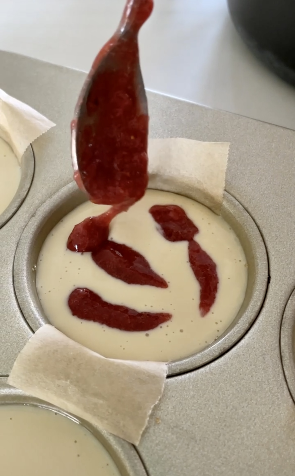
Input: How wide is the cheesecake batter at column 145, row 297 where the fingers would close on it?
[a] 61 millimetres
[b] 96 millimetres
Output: a
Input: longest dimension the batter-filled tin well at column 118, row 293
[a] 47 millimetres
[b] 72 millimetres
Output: b
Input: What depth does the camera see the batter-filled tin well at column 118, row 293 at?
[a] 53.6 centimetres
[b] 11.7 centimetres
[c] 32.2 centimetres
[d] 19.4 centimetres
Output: d
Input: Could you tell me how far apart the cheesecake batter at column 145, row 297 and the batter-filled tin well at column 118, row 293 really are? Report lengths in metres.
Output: 0.008 metres
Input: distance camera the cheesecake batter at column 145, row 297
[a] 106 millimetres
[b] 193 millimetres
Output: b
